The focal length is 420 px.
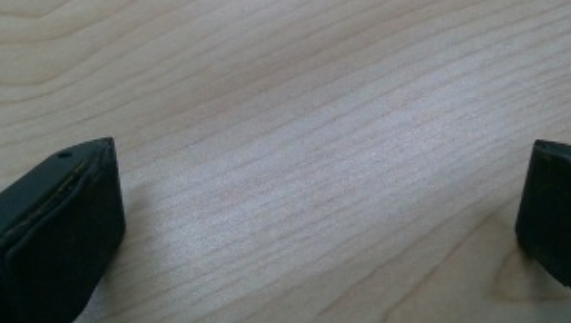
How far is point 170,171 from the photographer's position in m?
0.103

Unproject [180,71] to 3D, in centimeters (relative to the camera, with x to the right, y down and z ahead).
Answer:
(-2.9, -2.5, 11.4)

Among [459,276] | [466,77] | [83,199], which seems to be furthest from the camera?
[466,77]

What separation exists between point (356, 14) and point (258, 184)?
0.060m

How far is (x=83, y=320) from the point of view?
3.52 inches

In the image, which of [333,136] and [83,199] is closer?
[83,199]

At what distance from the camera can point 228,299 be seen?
0.299 ft

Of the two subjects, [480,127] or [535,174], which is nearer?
[535,174]

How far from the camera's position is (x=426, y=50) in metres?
0.117

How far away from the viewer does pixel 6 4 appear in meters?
0.123

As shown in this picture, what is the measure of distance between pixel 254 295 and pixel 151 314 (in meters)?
0.023

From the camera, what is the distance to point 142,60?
4.54 inches

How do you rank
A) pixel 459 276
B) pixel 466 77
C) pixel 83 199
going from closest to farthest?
pixel 83 199, pixel 459 276, pixel 466 77

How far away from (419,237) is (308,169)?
30mm

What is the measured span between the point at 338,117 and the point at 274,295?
47 mm

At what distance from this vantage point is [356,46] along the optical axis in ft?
0.385

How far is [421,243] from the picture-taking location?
0.096 metres

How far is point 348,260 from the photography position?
9.5 cm

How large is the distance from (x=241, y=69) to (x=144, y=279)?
59 millimetres

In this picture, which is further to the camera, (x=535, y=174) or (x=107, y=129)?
(x=107, y=129)

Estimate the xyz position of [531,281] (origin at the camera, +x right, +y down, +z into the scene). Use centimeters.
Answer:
(5.5, 2.7, 9.3)

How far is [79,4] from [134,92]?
38 millimetres

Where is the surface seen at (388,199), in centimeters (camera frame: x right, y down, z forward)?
(2.5, 0.9, 10.0)
